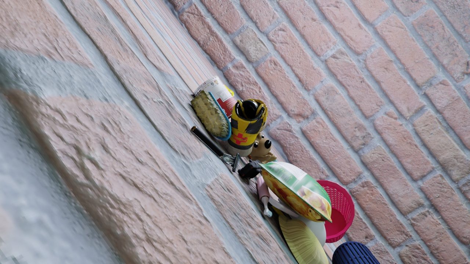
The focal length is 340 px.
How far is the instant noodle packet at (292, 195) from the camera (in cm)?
82.7
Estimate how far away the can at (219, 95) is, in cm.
95.4
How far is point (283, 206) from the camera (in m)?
0.755
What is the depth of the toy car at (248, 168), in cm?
80.6
